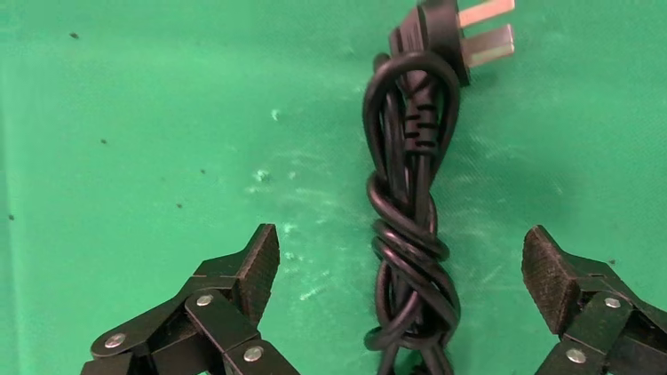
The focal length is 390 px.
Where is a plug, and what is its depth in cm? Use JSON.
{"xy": [430, 30], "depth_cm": 13.9}
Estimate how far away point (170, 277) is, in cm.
20.6
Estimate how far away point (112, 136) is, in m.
0.192
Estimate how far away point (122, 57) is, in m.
0.184
